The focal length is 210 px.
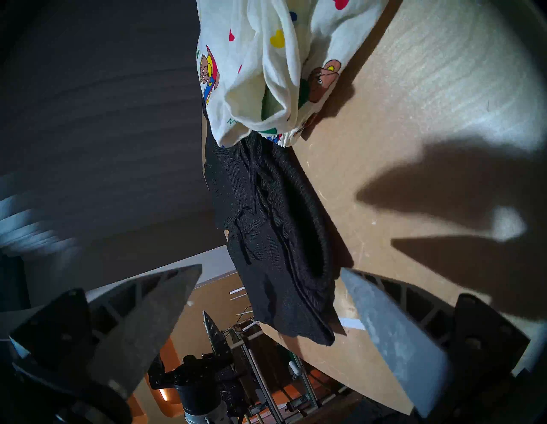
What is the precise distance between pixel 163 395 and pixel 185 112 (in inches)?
96.10

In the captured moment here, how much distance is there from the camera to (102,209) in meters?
1.54

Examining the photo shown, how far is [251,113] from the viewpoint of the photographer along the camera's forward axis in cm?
11.6

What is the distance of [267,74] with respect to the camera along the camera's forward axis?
10.6cm

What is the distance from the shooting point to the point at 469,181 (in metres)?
0.08

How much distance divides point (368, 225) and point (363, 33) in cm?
11.5

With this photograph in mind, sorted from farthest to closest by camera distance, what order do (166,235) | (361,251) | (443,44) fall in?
(166,235) > (361,251) > (443,44)

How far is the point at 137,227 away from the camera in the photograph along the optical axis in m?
2.11

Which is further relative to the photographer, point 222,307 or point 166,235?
point 166,235

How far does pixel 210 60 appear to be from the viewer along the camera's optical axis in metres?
0.16

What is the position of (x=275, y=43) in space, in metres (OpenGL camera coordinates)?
(0.002, 0.086, -0.096)

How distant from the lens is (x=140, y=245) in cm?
212.3

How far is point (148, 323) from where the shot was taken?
0.07 metres

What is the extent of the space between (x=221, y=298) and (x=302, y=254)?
6.726ft

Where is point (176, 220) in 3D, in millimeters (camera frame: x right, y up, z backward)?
(-1046, -102, -2271)

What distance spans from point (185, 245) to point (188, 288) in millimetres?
2349

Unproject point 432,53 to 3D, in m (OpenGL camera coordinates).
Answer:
(0.073, 0.071, -0.073)

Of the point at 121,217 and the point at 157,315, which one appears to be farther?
the point at 121,217

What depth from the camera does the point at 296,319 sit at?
24.8 centimetres

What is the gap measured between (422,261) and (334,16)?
13.7 centimetres

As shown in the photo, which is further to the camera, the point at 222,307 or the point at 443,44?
the point at 222,307

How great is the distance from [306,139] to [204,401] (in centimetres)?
41.0

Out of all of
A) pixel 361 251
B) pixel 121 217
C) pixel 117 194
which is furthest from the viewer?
pixel 121 217
